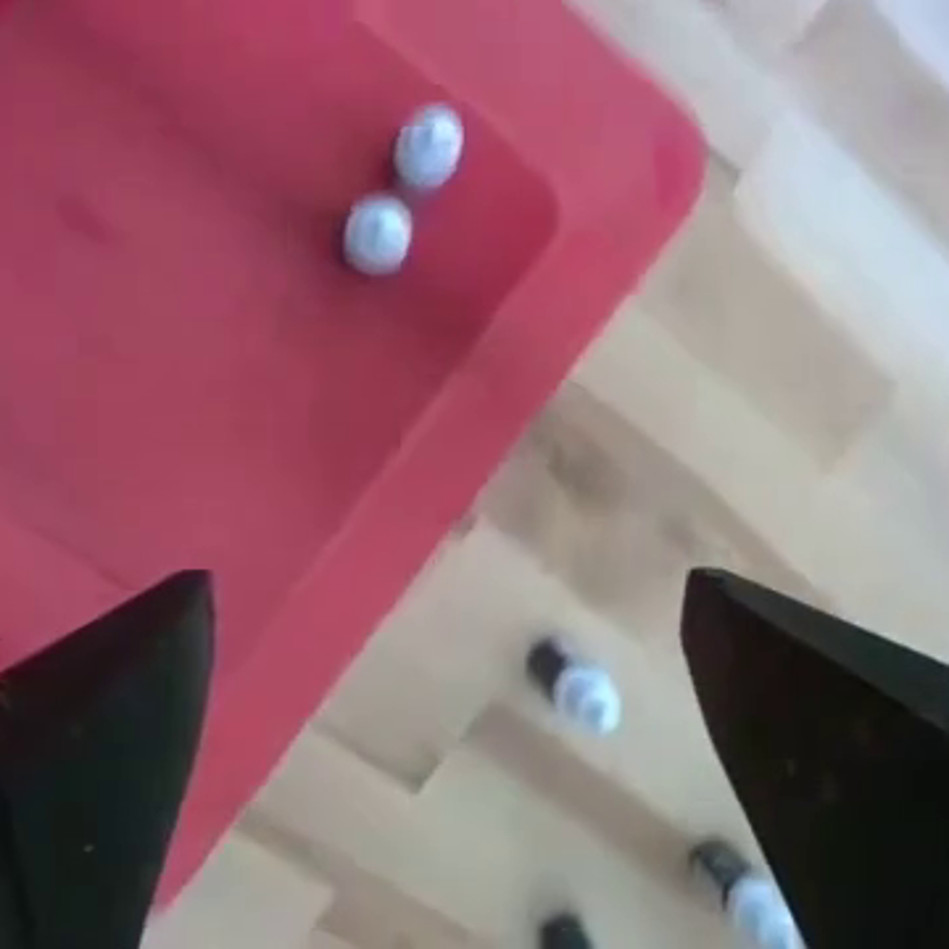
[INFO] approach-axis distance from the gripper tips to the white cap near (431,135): 14 centimetres.
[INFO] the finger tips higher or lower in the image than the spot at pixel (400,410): Lower.
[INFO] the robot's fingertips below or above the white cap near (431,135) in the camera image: Below.
